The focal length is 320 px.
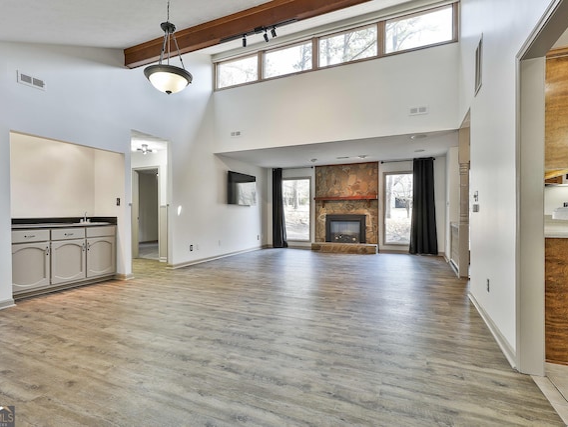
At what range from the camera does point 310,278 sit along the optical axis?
17.0 feet

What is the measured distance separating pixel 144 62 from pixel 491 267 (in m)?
5.27

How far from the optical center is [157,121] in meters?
5.72

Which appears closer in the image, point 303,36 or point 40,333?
point 40,333

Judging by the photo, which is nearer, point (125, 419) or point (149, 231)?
point (125, 419)

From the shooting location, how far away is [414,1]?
18.9ft

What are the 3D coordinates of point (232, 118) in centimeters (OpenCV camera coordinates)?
(-116, -211, 700)

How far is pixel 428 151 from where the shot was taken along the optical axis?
7242 millimetres

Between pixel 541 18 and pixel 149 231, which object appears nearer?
pixel 541 18

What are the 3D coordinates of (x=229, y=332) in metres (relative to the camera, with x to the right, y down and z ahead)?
(-0.50, 1.08, 2.85)

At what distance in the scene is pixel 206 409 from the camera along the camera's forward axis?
1.73 m

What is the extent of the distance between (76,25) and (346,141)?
176 inches

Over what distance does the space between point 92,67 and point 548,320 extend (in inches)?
234

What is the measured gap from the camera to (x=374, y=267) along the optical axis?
6.24 metres

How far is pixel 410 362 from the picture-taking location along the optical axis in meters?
2.32

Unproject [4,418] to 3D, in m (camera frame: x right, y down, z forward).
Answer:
(-1.49, 1.09, 1.62)

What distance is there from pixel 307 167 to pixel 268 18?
5713 millimetres

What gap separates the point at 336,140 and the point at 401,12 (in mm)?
2512

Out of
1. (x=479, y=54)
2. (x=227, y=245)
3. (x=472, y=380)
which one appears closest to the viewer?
(x=472, y=380)

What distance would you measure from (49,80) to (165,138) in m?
2.10

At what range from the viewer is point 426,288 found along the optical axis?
4.55 m

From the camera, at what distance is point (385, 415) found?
1714 millimetres

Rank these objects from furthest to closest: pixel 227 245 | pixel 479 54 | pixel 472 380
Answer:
pixel 227 245, pixel 479 54, pixel 472 380
